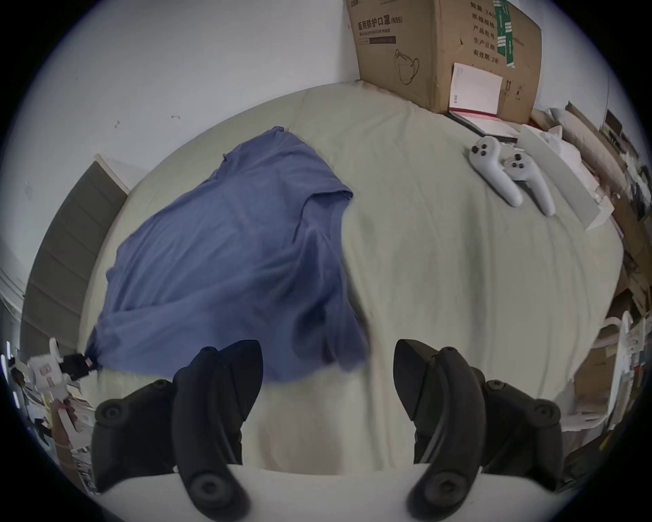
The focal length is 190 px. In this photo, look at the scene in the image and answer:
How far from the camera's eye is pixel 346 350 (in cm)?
15.2

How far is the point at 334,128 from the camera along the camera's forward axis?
351mm

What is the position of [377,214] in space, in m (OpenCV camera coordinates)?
(0.061, -0.055, 0.218)

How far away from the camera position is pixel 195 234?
278 millimetres

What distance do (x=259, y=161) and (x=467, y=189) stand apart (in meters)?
0.356

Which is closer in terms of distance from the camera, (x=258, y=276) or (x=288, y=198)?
(x=258, y=276)

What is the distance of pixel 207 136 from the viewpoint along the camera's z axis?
1.976 feet

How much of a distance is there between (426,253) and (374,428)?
0.172 meters

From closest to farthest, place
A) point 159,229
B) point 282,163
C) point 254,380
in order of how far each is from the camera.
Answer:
1. point 254,380
2. point 282,163
3. point 159,229

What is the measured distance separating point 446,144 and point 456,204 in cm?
16.8

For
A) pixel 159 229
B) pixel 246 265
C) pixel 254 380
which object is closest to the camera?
pixel 254 380

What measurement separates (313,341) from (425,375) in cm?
11.0

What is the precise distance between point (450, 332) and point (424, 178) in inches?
8.04

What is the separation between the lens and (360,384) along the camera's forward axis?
0.139 metres

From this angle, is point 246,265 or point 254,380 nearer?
point 254,380

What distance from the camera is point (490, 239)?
17.3 centimetres

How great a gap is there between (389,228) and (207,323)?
0.768 feet

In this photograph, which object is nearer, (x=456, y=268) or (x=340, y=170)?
(x=456, y=268)

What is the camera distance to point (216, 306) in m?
0.194

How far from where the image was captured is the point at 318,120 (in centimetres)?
39.4

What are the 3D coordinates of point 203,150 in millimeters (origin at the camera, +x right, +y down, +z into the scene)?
(-420, -384, 506)

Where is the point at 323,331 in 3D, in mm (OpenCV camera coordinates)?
(-2, 63, 165)

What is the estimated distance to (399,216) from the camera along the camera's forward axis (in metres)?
0.211
